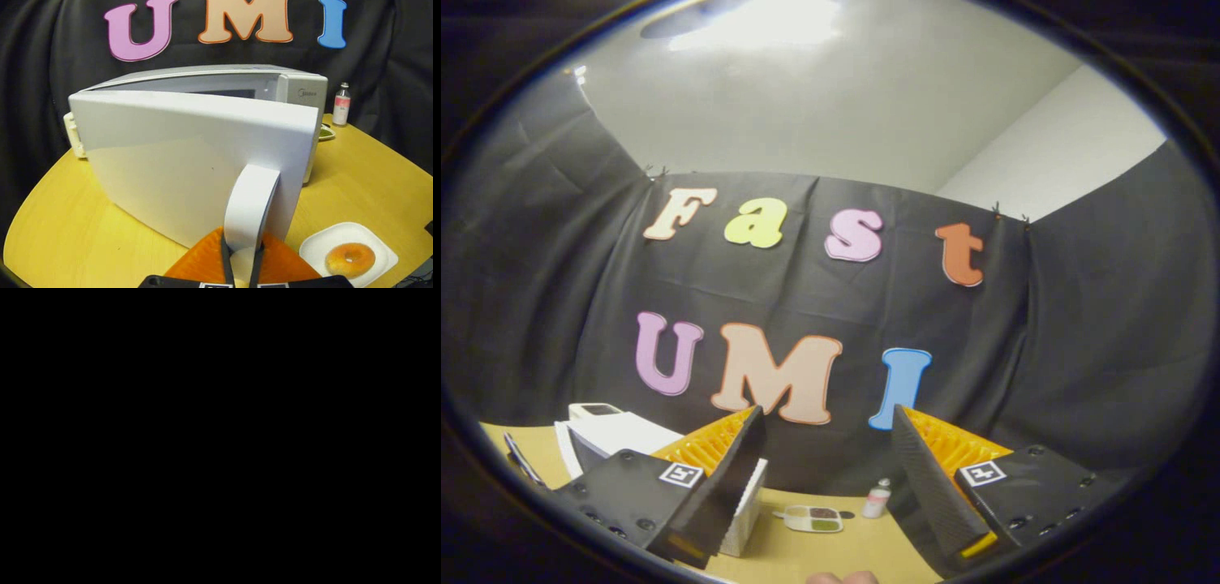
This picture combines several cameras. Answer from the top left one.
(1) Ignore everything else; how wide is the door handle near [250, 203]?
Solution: Approx. 2.2 cm.
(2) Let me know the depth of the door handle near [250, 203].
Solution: Approx. 9.9 cm.
